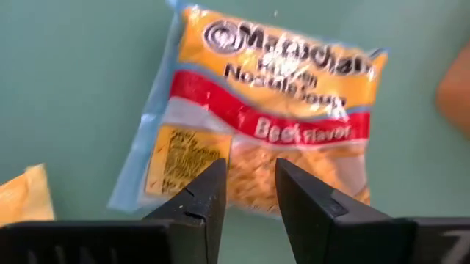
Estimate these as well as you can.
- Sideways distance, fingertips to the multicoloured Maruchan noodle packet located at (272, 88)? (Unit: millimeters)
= right 9
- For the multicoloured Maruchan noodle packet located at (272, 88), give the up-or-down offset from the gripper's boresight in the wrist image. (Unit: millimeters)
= up 33
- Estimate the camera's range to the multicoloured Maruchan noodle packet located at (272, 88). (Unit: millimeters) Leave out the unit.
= 124
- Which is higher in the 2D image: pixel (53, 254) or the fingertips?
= the fingertips
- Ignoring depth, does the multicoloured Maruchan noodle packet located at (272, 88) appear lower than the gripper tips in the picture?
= no
